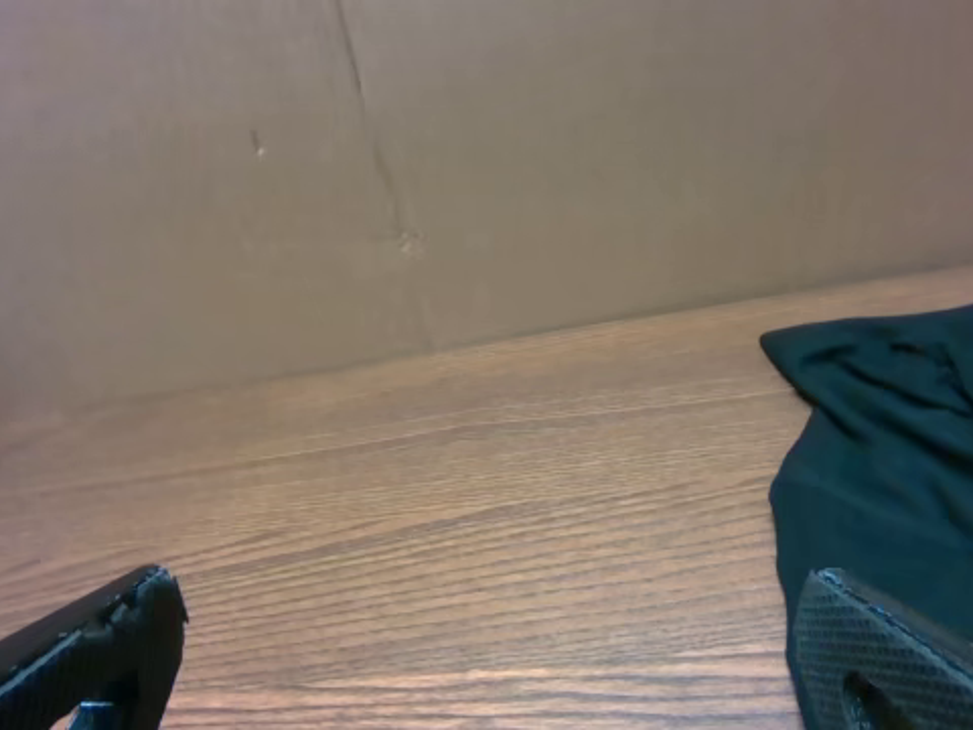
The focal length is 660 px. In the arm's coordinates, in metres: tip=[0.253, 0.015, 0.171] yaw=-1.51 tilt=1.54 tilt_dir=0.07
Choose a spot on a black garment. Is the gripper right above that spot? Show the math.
Black garment: at (955, 489)
Going straight down, the gripper lands: below the image
Error right in the image ≈ 0.206 m
Error up in the image ≈ 0.201 m
Image right, in the arm's axes = (cos(yaw), sin(yaw)) = (cos(-1.51), sin(-1.51)) = (0.061, -0.998)
Image up, in the arm's axes = (-sin(yaw), cos(yaw)) = (0.998, 0.061)
Move = error right * image right + error up * image up = 0.206 * (0.061, -0.998) + 0.201 * (0.998, 0.061) = (0.213, -0.193) m
Goal = tip + move = (0.253, 0.015) + (0.213, -0.193) = (0.466, -0.178) m
Length of the move = sqrt(0.213^2 + (-0.193)^2) = 0.287 m
Lined up (within 0.02 m)? 0.287 >= 0.02, so no
